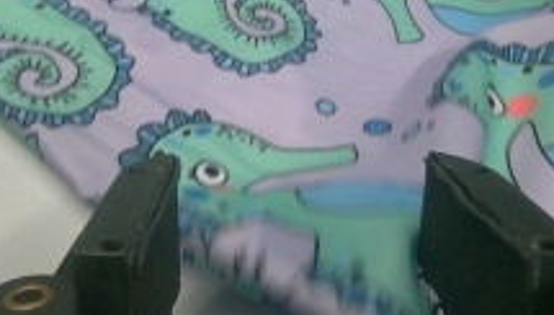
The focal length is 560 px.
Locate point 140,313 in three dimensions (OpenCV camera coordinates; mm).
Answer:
(-18, 21, 73)

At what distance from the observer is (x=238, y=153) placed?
15.4 centimetres

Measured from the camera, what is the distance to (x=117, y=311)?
0.231 feet

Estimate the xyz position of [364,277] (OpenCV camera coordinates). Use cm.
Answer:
(1.6, 2.2, 10.2)

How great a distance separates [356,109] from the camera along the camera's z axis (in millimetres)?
173

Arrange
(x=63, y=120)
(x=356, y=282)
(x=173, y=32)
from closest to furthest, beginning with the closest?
(x=356, y=282) < (x=63, y=120) < (x=173, y=32)

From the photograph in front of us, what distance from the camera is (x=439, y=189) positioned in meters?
0.096

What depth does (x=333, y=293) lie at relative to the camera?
0.325 feet

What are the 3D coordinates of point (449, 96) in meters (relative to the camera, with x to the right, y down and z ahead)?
(0.047, -0.017, 0.158)

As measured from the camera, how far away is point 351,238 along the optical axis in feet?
0.364

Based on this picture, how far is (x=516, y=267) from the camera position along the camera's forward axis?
2.93 inches

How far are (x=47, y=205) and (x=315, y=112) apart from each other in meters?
0.081

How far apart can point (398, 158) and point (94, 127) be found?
3.25 inches

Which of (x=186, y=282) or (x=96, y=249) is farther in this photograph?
(x=186, y=282)

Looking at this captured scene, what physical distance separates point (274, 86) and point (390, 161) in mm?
45

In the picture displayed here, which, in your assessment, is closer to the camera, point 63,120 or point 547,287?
point 547,287

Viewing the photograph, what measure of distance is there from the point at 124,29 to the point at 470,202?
127 mm

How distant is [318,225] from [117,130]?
0.222 ft

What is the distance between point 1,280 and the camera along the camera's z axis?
126 millimetres

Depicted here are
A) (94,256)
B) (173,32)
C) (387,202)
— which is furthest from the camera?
(173,32)

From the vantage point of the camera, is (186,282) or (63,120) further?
(63,120)

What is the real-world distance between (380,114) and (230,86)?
46 mm

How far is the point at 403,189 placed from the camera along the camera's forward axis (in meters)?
0.130
